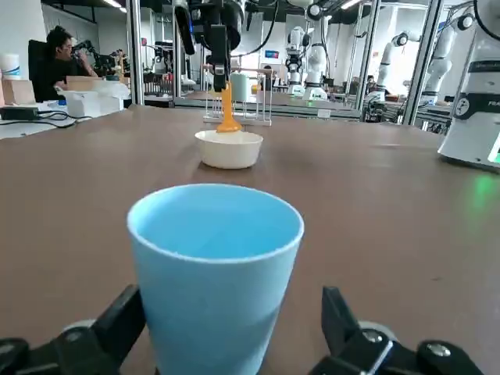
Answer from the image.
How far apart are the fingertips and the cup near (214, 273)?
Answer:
Close to 5.7 centimetres.
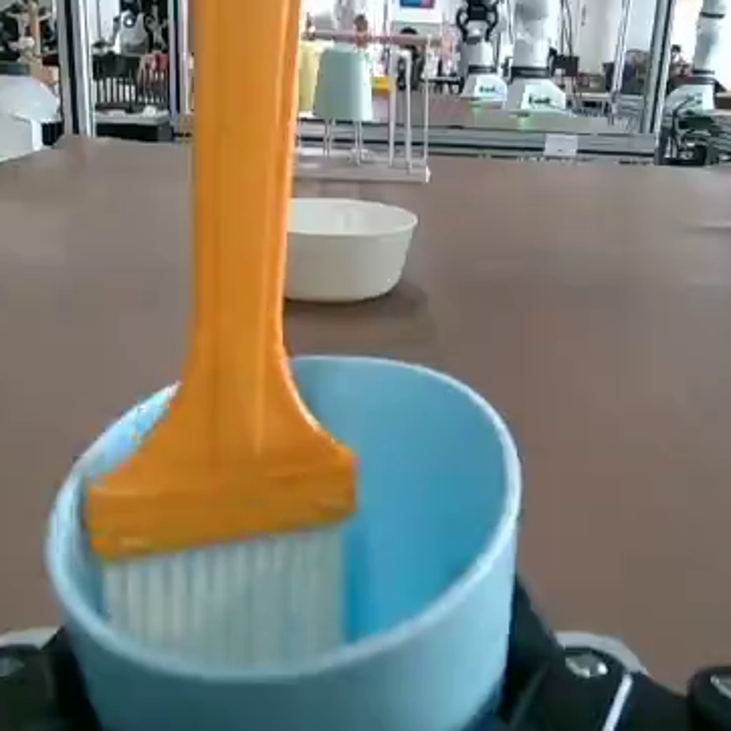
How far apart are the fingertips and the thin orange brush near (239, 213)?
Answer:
Close to 8.7 centimetres.
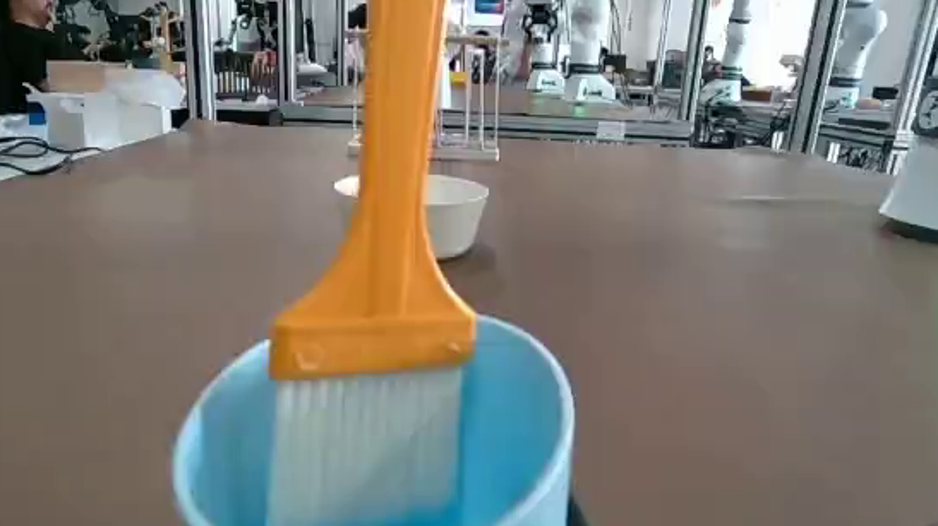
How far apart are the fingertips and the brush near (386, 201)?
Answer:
Close to 7.9 centimetres.
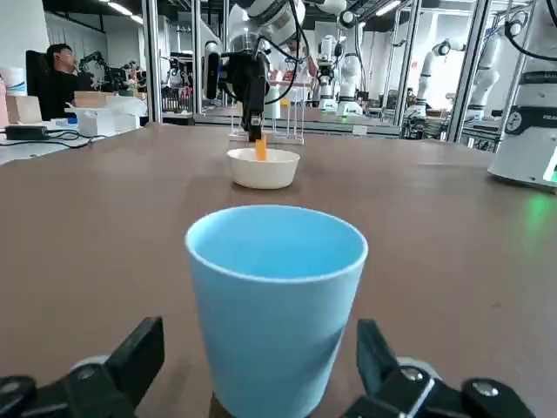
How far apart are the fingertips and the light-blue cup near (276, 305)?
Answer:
Close to 4.4 centimetres.
